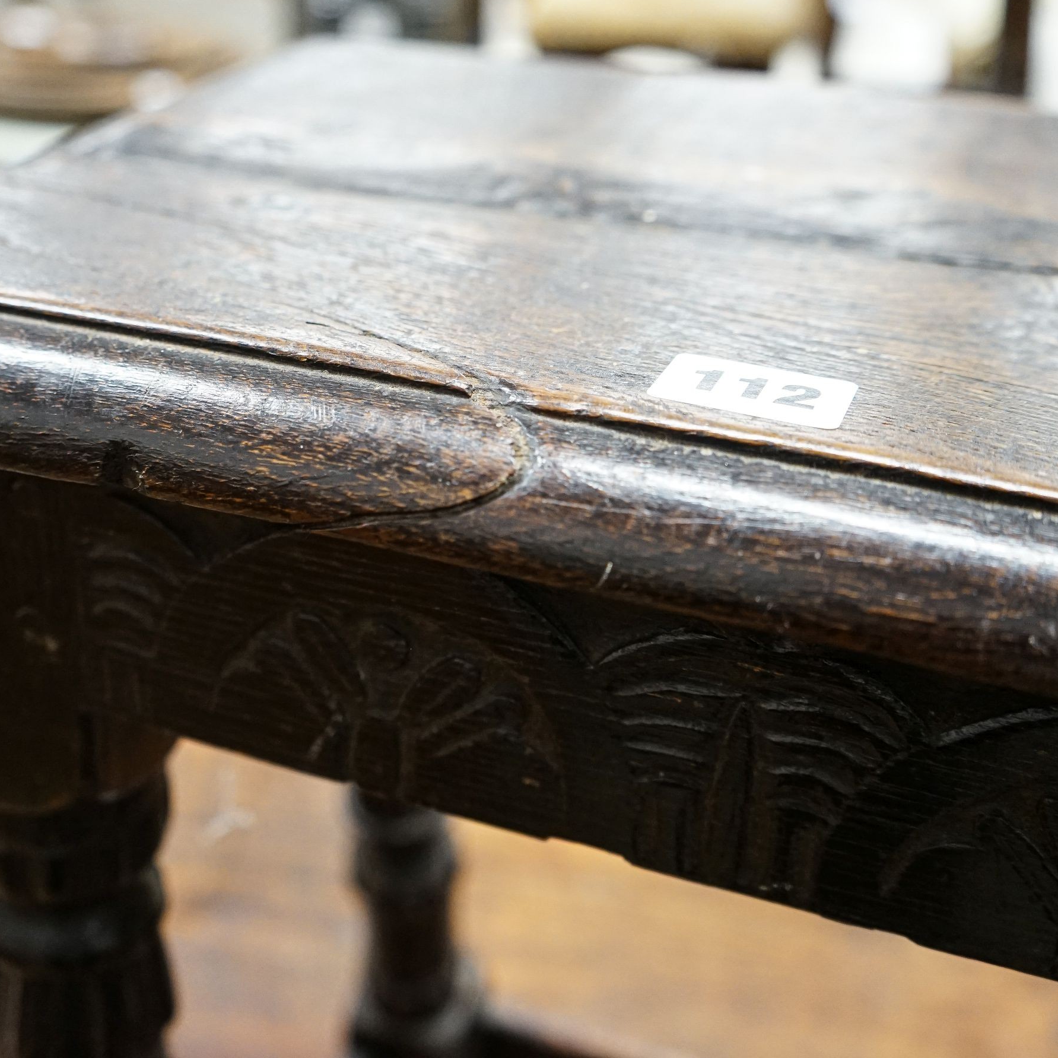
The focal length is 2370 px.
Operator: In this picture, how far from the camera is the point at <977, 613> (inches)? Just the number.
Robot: 16.6
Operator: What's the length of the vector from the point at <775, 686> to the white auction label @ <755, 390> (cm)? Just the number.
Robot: 5.5
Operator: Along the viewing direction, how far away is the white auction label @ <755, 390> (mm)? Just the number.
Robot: 443
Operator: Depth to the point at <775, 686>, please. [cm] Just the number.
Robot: 43.8
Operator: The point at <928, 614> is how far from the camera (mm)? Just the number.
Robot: 421
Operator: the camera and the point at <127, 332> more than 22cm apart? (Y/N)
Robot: Y
